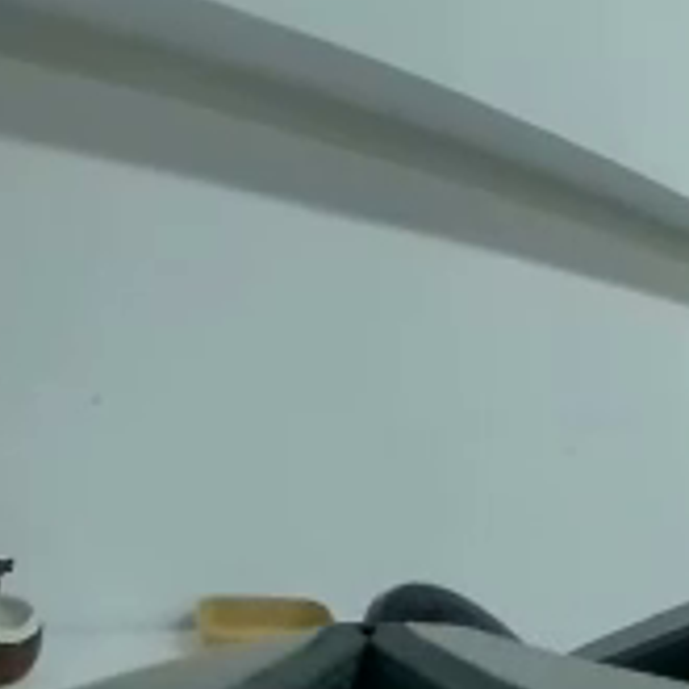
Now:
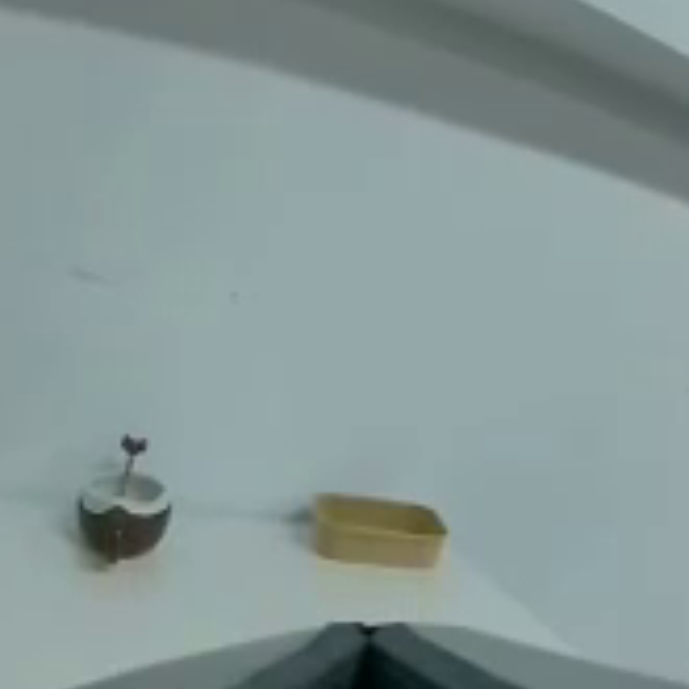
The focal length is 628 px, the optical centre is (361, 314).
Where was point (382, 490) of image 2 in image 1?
[267, 589]
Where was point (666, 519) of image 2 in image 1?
[563, 580]
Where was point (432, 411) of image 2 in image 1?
[311, 501]
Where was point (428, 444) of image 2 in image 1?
[310, 536]
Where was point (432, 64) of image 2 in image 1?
[288, 152]
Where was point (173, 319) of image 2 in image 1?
[32, 429]
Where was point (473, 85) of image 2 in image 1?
[331, 171]
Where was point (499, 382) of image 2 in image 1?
[377, 465]
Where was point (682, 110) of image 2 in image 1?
[543, 180]
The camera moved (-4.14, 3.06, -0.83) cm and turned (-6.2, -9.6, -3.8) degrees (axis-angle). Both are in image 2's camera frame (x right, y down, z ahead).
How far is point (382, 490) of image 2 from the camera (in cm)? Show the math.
In image 1: (267, 589)
Lens distortion: too large to triangulate
Depth ≈ 90.8 cm
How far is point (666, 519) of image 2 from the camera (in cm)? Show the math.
In image 1: (563, 580)
Lens distortion: too large to triangulate
Depth ≈ 116.5 cm
